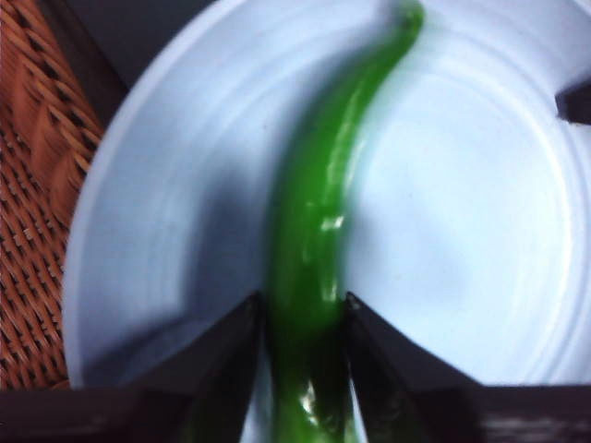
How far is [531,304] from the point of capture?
191 millimetres

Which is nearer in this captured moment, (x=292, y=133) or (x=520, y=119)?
(x=292, y=133)

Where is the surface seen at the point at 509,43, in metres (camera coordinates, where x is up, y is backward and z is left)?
(0.070, -0.164, -0.081)

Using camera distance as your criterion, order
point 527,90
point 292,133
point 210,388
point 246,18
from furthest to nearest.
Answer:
point 527,90, point 292,133, point 246,18, point 210,388

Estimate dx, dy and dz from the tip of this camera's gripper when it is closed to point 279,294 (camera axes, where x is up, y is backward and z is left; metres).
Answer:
(0.002, -0.008, 0.008)

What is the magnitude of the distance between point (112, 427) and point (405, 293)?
14.0 centimetres

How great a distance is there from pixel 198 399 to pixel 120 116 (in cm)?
8.1

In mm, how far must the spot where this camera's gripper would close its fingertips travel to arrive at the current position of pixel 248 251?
39

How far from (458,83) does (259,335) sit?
12.7cm

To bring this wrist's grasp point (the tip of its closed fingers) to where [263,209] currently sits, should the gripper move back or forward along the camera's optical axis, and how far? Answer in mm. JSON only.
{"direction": "forward", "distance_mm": 26}

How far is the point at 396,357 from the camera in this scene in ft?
0.34

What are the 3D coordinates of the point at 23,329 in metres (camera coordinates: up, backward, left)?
(-0.051, -0.199, 0.132)

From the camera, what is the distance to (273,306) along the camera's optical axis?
14.1 centimetres

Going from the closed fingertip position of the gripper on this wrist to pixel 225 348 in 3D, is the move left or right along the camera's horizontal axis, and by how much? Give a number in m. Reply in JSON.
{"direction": "left", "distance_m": 0.020}

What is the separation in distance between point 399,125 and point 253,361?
111mm

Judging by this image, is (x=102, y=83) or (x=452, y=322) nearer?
(x=452, y=322)

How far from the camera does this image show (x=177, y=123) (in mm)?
135

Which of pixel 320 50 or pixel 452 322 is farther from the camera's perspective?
pixel 452 322

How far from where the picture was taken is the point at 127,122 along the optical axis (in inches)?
4.83

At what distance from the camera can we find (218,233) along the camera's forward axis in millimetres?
159

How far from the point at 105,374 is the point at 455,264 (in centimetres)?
15.1

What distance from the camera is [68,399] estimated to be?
0.200 ft

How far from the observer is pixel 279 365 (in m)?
0.14

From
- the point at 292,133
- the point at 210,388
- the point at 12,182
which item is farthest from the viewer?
the point at 12,182

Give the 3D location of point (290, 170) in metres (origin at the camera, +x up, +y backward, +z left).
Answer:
(0.018, -0.147, 0.004)

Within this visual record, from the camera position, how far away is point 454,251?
18.8cm

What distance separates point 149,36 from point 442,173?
6.72 inches
